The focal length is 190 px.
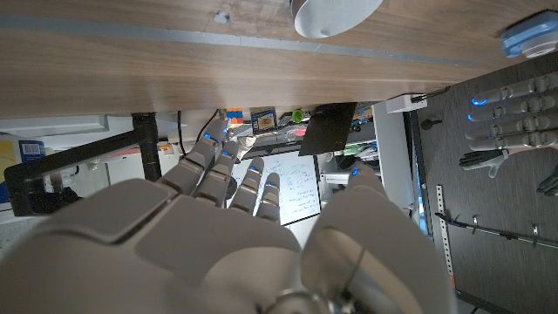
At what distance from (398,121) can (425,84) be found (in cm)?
81.8

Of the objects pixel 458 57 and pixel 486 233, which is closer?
pixel 458 57

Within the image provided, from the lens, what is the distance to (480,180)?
1477mm

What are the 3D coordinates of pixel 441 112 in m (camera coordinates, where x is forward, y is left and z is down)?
(1.573, -1.355, -0.368)

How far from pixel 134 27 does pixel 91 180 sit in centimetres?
173.8

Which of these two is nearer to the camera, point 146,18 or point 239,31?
point 146,18

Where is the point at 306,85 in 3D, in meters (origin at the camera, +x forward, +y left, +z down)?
(0.404, -0.065, -0.148)

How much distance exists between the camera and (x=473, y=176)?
1507 millimetres

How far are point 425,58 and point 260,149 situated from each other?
5.274 ft

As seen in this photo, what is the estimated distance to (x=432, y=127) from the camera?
1.66 m

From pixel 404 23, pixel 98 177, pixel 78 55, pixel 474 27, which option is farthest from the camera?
pixel 98 177

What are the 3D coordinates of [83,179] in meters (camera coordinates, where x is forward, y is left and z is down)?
(1.306, 1.297, 0.109)

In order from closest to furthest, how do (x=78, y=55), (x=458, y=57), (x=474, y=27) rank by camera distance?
(x=78, y=55), (x=474, y=27), (x=458, y=57)

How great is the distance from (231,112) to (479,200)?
6.630ft

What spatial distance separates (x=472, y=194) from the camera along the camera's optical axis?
1546 mm

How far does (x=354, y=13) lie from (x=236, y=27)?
117mm

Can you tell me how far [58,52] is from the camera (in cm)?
19.1

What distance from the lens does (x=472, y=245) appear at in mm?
1635

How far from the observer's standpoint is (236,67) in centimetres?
28.1

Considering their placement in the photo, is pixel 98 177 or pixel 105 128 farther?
pixel 98 177

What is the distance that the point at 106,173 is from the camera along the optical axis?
1.63 m

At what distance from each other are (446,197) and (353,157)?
2.750ft

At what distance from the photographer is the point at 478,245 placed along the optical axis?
5.258ft
